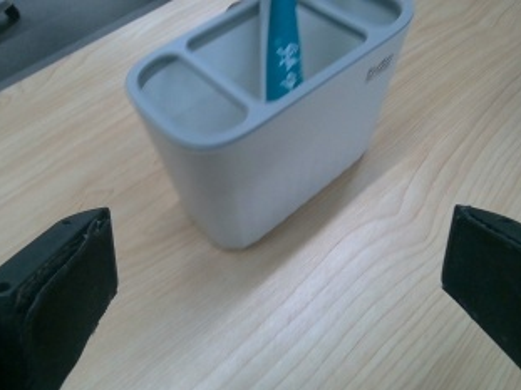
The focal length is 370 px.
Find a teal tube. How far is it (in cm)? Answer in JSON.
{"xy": [285, 57], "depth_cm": 19.0}
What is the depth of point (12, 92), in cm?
35.3
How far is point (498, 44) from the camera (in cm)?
33.4
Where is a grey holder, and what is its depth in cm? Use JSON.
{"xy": [280, 158], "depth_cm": 18.4}
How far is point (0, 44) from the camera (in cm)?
146.3
